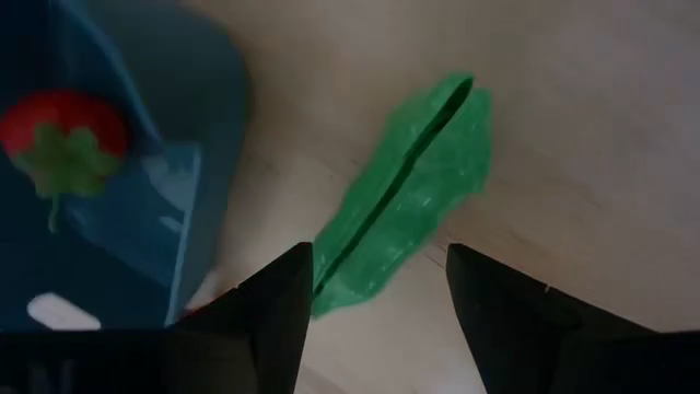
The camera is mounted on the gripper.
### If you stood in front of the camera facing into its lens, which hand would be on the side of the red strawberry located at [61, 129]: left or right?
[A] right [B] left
A

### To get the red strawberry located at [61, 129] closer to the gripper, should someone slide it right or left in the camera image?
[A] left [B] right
B

